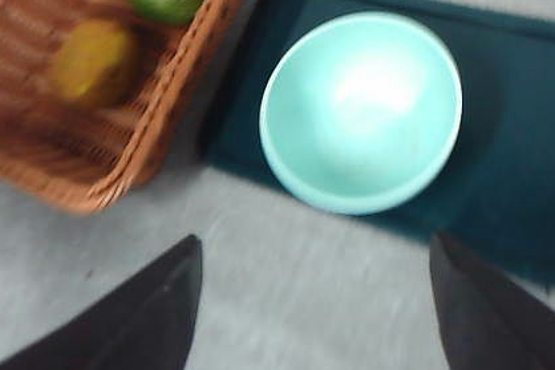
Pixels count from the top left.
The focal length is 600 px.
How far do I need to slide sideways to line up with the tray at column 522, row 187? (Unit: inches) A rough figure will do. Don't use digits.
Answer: Right by five inches.
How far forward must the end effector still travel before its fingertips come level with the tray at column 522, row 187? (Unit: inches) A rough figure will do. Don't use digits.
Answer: Eight inches.
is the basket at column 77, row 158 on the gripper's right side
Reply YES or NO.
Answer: NO.
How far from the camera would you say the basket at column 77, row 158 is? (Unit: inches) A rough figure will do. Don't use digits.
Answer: Eighteen inches.
